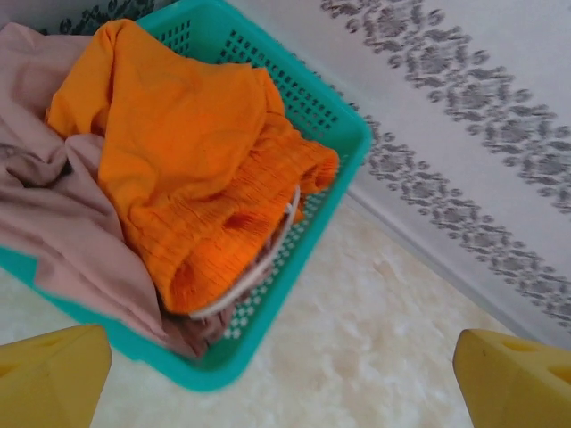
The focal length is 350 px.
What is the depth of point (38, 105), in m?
0.261
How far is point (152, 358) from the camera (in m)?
0.223
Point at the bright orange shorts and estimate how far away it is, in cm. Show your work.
Pixel: (196, 151)
Edges: (91, 43), (264, 245)
Size in the image = sqrt((264 - 91)**2 + (245 - 43)**2) = 266 px
Real size ~ 21.6 cm
Depth = focal length * real size / size in the image = 350 * 21.6 / 266 = 28.4 cm
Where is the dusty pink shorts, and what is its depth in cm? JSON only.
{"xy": [53, 223], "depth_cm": 20.0}
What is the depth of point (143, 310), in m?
0.219
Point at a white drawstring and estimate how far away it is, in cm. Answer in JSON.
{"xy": [241, 290], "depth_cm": 26.9}
